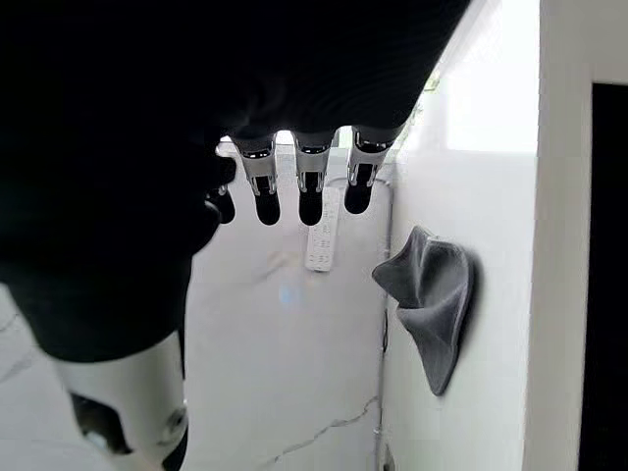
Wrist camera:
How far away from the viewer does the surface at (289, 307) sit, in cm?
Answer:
78.0cm.
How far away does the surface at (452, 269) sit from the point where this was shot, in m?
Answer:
0.353m.
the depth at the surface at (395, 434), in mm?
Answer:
579mm.
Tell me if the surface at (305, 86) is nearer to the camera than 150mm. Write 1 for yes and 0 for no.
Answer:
1
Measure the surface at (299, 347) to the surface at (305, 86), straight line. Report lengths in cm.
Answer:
76.0cm.
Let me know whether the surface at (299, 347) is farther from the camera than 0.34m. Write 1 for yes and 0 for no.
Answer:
1
